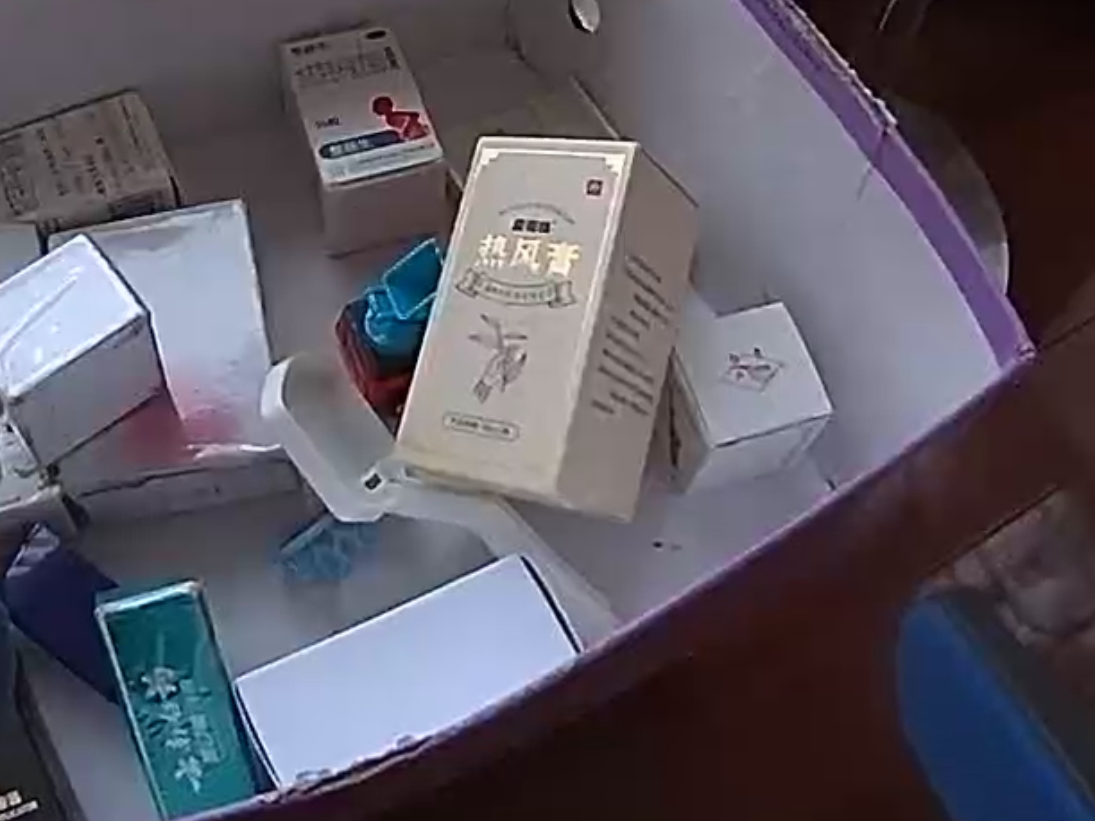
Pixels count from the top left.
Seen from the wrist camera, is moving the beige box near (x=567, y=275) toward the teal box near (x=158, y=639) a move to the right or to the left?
left
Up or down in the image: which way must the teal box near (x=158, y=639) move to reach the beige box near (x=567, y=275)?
up
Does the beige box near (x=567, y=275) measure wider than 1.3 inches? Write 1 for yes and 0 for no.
1
